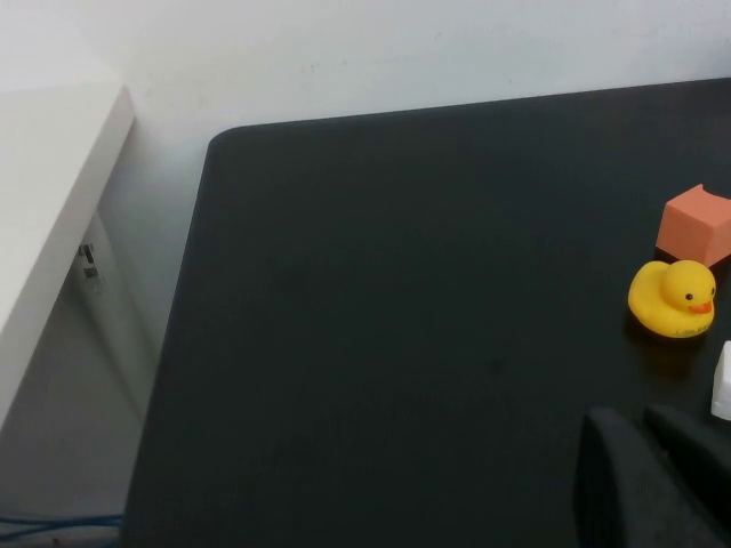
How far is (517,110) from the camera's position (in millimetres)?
707

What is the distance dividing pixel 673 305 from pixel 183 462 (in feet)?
1.000

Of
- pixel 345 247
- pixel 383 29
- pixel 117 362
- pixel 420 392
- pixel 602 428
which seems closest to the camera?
pixel 602 428

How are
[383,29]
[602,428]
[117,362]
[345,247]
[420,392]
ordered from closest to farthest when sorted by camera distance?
[602,428] < [420,392] < [345,247] < [383,29] < [117,362]

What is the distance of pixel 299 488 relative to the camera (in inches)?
14.45

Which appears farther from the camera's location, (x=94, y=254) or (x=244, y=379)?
(x=94, y=254)

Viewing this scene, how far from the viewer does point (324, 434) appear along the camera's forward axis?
1.293 feet

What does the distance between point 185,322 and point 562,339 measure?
252 mm

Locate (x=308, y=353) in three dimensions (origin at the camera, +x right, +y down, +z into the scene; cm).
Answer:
(-3.8, 4.7, 44.7)

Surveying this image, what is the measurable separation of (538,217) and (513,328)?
134mm

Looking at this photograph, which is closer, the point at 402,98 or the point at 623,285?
the point at 623,285

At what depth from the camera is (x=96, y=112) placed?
0.645 m

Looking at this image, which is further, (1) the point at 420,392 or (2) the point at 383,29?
(2) the point at 383,29

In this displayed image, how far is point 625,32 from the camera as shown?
69.9 cm

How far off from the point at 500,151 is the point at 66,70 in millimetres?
425

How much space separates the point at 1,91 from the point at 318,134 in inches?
12.36

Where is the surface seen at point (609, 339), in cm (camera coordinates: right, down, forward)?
(15.2, 3.7, 43.9)

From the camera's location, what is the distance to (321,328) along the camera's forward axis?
1.528 ft

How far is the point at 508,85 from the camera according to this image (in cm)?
72.5

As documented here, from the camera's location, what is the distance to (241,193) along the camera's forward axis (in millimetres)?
615

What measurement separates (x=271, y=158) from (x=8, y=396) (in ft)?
1.108

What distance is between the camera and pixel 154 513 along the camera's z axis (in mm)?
361

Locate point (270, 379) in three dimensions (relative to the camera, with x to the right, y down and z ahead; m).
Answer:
(-0.061, 0.061, 0.431)
